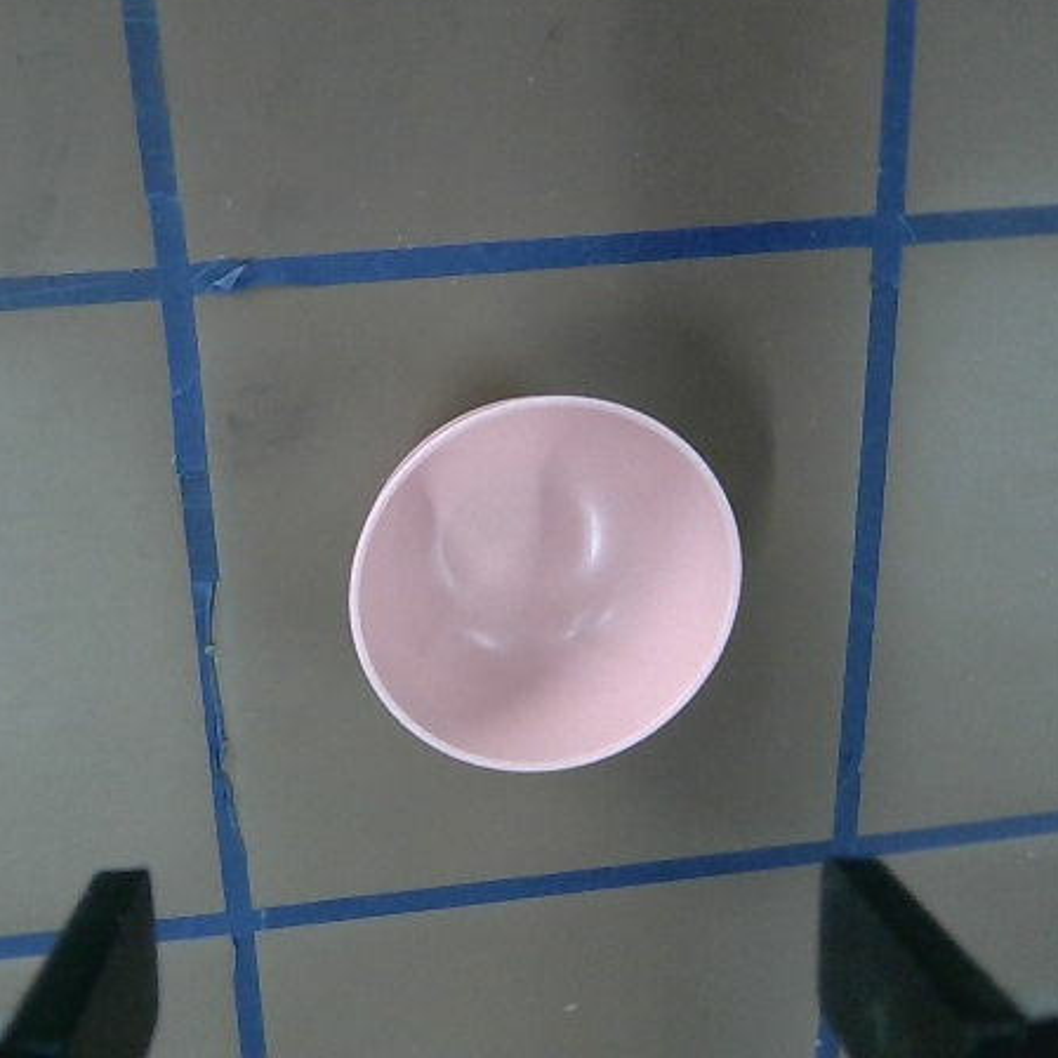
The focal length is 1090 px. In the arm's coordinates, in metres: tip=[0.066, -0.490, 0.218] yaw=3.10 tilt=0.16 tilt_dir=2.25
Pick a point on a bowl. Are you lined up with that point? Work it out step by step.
Bowl: pixel (547, 569)
Where the gripper would land: (378, 555)
Offset right in the image ≈ 0.061 m
Offset up in the image ≈ -0.017 m
Image right, in the arm's axes = (cos(yaw), sin(yaw)) = (cos(3.10), sin(3.10)) = (-0.999, 0.042)
Image up, in the arm's axes = (-sin(yaw), cos(yaw)) = (-0.042, -0.999)
Move = offset right × image right + offset up × image up = 0.061 × (-0.999, 0.042) + (-0.017) × (-0.042, -0.999) = (-0.060, 0.020) m
Goal = tip + move = (0.066, -0.490) + (-0.060, 0.020) = (0.006, -0.470) m
Distance to move = √((-0.060)² + 0.020²) = 0.063 m
Lined up (within 0.02 m)? 0.063 ≥ 0.02, so no
